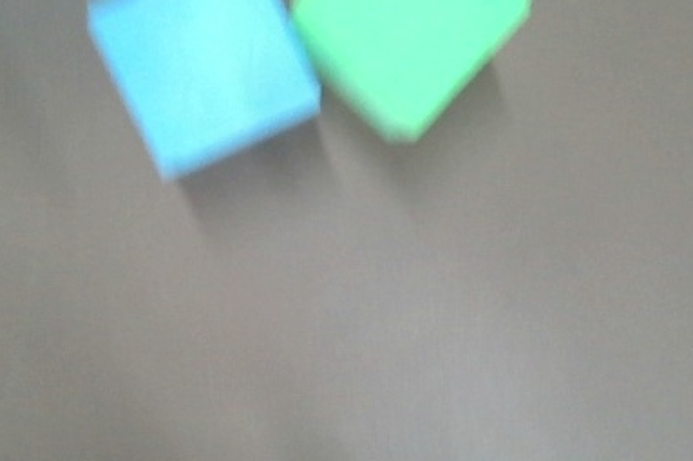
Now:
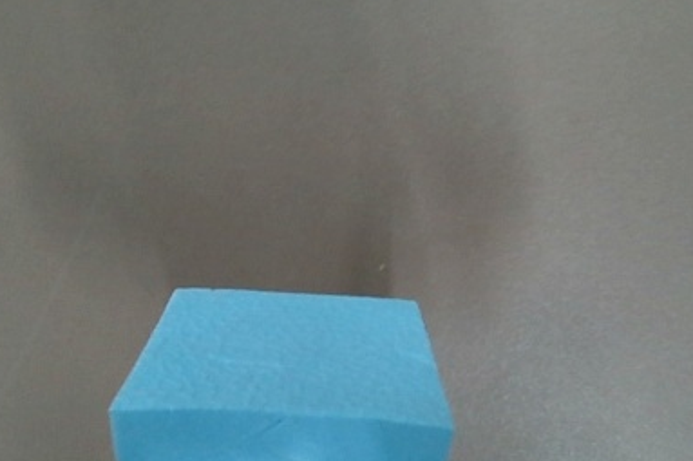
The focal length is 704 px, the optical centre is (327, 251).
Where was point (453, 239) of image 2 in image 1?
[250, 350]
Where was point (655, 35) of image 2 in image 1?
[333, 208]
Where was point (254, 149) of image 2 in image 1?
[112, 325]
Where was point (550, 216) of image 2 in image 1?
[304, 322]
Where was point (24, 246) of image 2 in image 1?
out of view
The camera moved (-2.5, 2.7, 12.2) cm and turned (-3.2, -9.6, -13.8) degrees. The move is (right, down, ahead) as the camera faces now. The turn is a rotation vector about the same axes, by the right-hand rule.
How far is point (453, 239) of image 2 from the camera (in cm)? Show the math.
In image 1: (250, 350)
Lens distortion: small
Corrected for the turn = (250, 350) rotated by (3.2, 9.6, 13.8) degrees = (351, 303)
Parallax in x = 351 - 453 = -102 px
Pixels from centre = 351 - 327 = 24 px
Depth = (focal length * move right - pixels from centre * move ahead) / parallax = (704 * (-2.5) - 24 * 12.2) / (-102) = (-1760 - 292.8) / (-102) = -2052.8 / (-102) = 20.1 cm
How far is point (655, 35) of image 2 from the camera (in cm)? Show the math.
In image 1: (333, 208)
Lens distortion: small
Corrected for the turn = (333, 208) rotated by (3.2, 9.6, 13.8) degrees = (467, 185)
Parallax in x = 467 - 655 = -188 px
Pixels from centre = 467 - 327 = 140 px
Depth = (focal length * move right - pixels from centre * move ahead) / parallax = (704 * (-2.5) - 140 * 12.2) / (-188) = (-1760 - 1708) / (-188) = -3468 / (-188) = 18.4 cm
